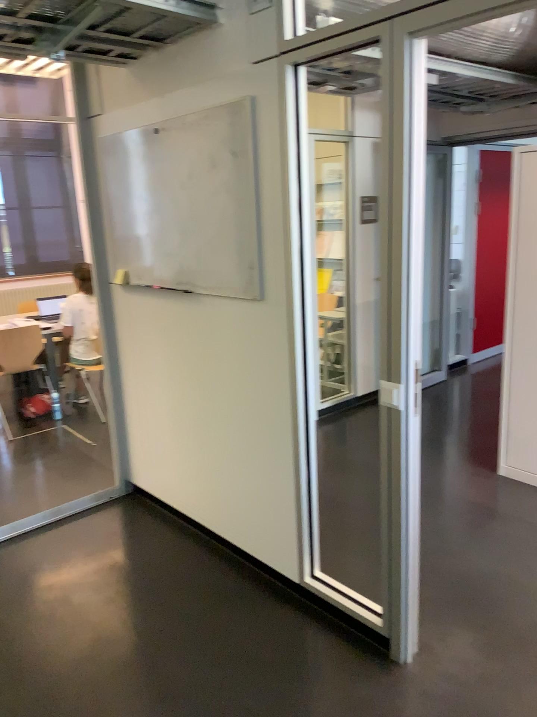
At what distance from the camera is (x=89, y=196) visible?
3.20 metres

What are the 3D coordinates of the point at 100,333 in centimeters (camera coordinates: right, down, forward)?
(-95, -10, 340)

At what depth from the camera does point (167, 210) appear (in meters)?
2.72

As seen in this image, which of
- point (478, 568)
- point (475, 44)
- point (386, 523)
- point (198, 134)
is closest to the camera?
point (386, 523)

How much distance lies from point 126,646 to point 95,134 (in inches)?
95.2

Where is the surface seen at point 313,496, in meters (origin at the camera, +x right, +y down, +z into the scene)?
(0.19, 0.61, 2.49)

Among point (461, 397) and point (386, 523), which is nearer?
point (386, 523)

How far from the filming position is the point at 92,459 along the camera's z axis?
4.05 m

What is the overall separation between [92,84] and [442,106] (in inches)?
99.4

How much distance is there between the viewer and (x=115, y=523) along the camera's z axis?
3238mm

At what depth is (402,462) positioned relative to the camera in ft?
6.57

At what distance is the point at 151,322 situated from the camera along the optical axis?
3051 mm

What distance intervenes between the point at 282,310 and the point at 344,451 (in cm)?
192

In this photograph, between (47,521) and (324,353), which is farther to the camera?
(324,353)

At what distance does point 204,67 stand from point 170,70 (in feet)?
0.86

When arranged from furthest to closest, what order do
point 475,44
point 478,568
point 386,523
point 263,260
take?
point 475,44 → point 478,568 → point 263,260 → point 386,523

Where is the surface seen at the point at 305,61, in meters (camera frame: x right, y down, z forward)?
(0.13, -1.00, 2.05)

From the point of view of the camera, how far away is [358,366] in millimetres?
4980

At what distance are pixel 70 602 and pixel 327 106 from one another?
3750 millimetres

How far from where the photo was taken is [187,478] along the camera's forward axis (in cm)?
308

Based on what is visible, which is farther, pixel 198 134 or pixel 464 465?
pixel 464 465

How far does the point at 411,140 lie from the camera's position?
5.83ft

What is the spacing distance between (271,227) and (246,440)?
0.94 meters
